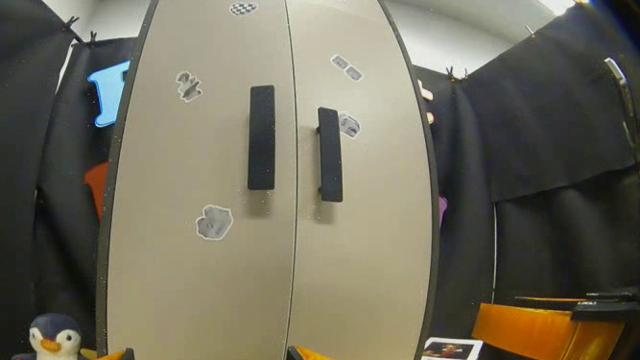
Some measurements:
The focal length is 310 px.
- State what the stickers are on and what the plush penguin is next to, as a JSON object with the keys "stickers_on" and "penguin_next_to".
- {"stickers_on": "cabinet doors", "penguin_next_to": "cabinet"}
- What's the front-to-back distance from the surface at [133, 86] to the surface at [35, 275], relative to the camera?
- ~281 millimetres.
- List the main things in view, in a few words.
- Cabinet, black handles, stickers, plush penguin, black curtains, orange object
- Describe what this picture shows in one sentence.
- A closed beige two-door cabinet with black handles and several grey stickers stands in front of black curtains, with a plush penguin at the lower left and an orange object at the lower right.
